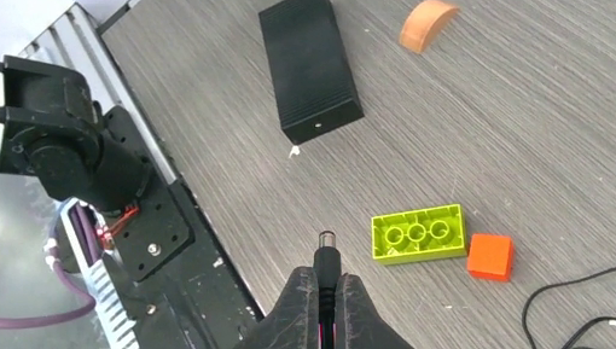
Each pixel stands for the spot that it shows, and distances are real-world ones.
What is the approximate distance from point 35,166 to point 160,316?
0.153 metres

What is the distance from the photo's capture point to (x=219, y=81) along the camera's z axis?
1.751 ft

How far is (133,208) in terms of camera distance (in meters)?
0.489

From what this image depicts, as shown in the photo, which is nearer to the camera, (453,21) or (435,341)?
(435,341)

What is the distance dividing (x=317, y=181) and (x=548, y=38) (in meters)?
0.213

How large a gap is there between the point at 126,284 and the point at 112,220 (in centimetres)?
6.4

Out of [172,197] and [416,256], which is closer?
[416,256]

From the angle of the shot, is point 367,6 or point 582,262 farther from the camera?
point 367,6

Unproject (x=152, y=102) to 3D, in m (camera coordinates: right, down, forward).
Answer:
(-0.160, -0.074, 0.563)

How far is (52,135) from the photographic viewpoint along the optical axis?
399 millimetres

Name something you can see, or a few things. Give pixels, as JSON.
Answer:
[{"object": "black connector", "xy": [327, 249]}]

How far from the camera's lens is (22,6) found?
2.204ft

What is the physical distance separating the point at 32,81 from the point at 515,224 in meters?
0.368

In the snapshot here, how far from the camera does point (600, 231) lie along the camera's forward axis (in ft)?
1.070

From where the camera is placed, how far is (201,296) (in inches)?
17.16

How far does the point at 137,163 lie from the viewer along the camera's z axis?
490mm

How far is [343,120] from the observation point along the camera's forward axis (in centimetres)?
44.2

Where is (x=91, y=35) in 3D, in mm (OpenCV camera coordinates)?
(-258, -164, 657)
